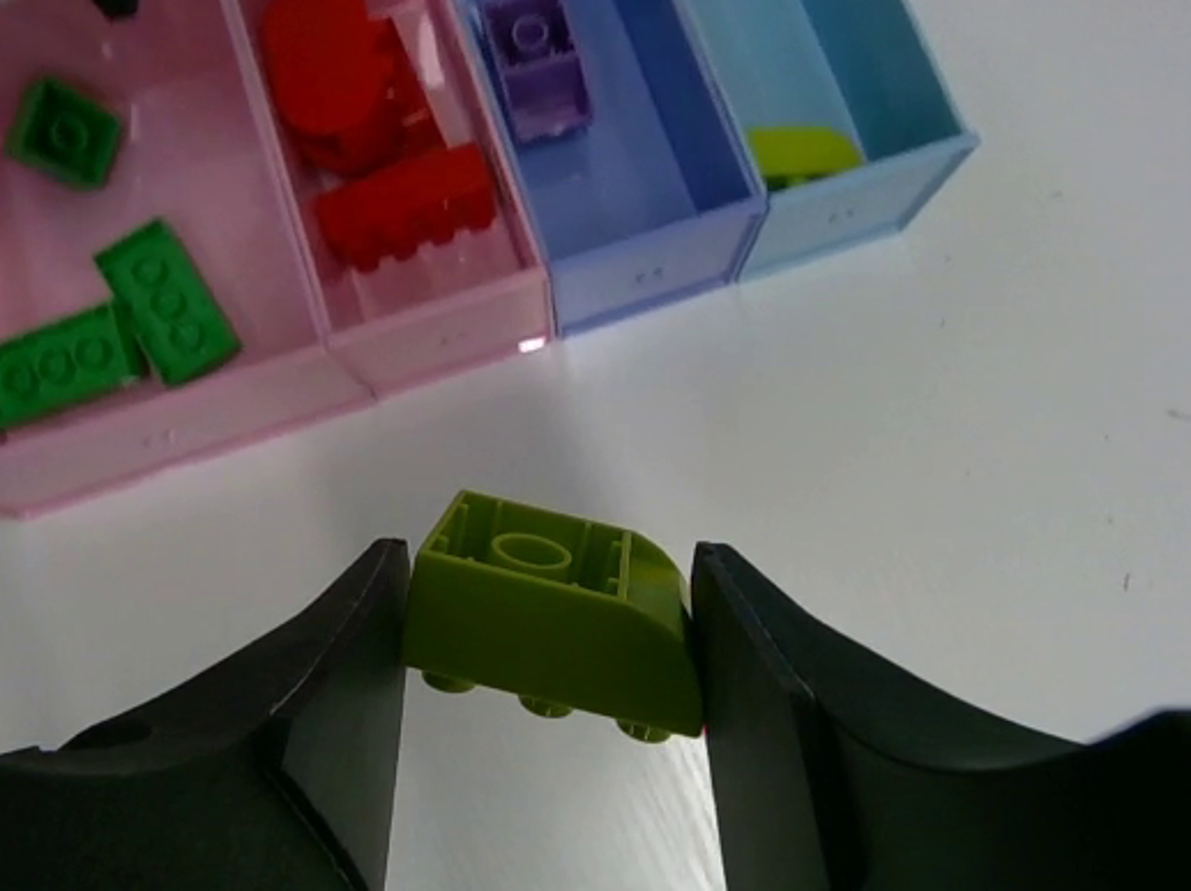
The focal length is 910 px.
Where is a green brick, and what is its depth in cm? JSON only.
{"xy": [183, 330], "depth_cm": 35.2}
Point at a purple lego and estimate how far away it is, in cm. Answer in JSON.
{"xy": [526, 28], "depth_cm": 34.0}
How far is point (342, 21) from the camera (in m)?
0.324
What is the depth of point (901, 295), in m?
0.362
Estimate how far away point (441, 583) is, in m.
0.132
